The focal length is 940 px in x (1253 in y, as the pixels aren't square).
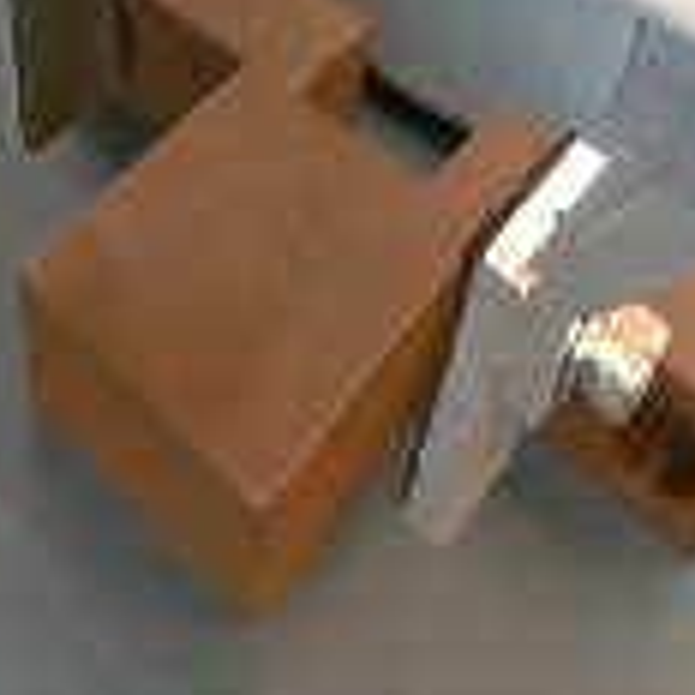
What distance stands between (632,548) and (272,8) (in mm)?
120

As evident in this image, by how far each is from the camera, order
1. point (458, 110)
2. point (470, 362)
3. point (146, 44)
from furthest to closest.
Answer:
point (458, 110) → point (146, 44) → point (470, 362)

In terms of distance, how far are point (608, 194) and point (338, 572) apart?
0.304ft

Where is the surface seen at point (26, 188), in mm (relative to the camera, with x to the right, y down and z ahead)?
(-79, -30, 226)

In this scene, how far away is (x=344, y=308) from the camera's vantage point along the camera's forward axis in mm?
179

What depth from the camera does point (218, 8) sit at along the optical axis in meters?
0.224

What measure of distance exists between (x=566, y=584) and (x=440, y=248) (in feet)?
0.182

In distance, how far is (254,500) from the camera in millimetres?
154

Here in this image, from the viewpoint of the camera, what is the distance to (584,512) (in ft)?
0.669

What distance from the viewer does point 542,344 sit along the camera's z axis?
0.396 ft

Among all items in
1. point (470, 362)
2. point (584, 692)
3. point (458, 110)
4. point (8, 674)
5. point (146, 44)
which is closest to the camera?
point (470, 362)

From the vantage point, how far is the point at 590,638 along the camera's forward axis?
0.618 ft

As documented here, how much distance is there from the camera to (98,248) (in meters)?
0.177

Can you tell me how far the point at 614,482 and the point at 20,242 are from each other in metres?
0.138

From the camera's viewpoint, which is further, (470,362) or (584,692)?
(584,692)

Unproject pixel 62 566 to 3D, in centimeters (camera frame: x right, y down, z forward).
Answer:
(-5.5, 3.2, 17.4)

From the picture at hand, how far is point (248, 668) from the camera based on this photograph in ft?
0.559

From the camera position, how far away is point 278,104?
0.208 m

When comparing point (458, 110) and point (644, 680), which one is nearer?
point (644, 680)

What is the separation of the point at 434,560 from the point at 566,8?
0.381 feet

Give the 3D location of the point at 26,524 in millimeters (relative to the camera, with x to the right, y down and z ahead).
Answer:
(-63, 26, 177)

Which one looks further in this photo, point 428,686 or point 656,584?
point 656,584

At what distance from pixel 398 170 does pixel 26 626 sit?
10.2 centimetres
